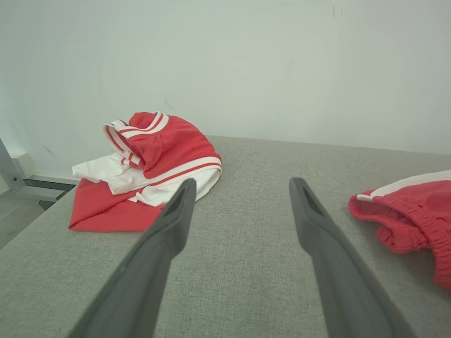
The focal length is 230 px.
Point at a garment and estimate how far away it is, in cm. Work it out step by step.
Pixel: (165, 154)
Edge pixels: (74, 173), (221, 169)
Size in pixels = √((221 − 74)² + (173 − 169)²) = 147 px
Actual size ≈ 18.2 cm
Depth = focal length × actual size ÷ size in pixels = 230 × 18.2 ÷ 147 = 28.5 cm
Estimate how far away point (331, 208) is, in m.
0.279
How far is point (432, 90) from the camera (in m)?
0.531
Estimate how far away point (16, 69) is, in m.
0.650
